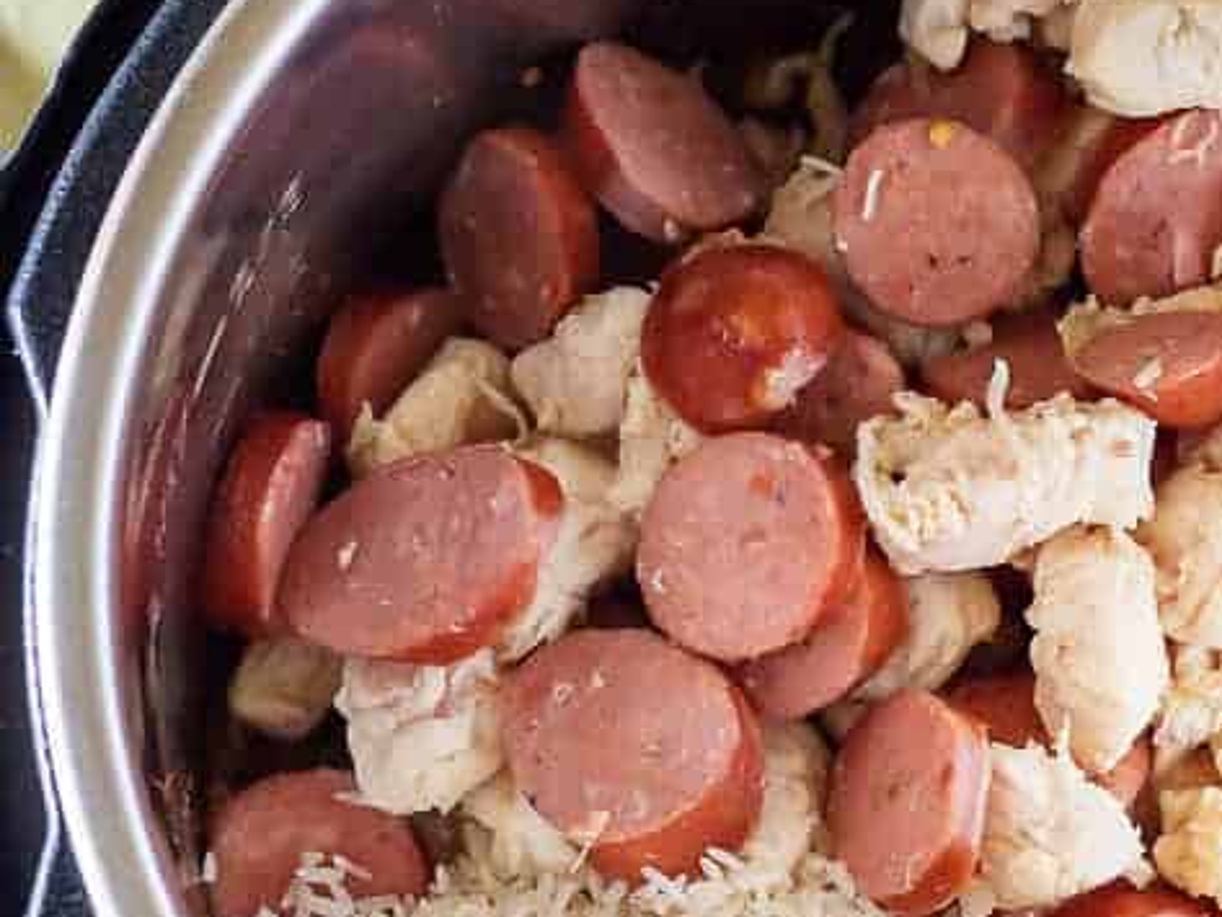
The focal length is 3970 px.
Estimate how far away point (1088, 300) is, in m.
0.550
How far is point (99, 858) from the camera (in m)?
0.459
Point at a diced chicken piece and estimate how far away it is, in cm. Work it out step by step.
Position in the image: (998, 479)
Edge pixels: (859, 494), (1153, 458)
Span in the image = sqrt((1153 - 859)**2 + (494 - 458)**2) = 296 px
True span ~ 3.9 cm
Distance = focal length * true span / span in the image = 3970 * 3.9 / 296 = 52.3 cm
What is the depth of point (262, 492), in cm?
51.8
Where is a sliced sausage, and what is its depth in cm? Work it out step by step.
Position in the image: (422, 556)
Edge pixels: (288, 621), (559, 489)
Span in the image = sqrt((559 - 288)**2 + (621 - 489)**2) = 301 px
True span ~ 3.9 cm
Distance = focal length * true span / span in the image = 3970 * 3.9 / 301 = 51.4 cm
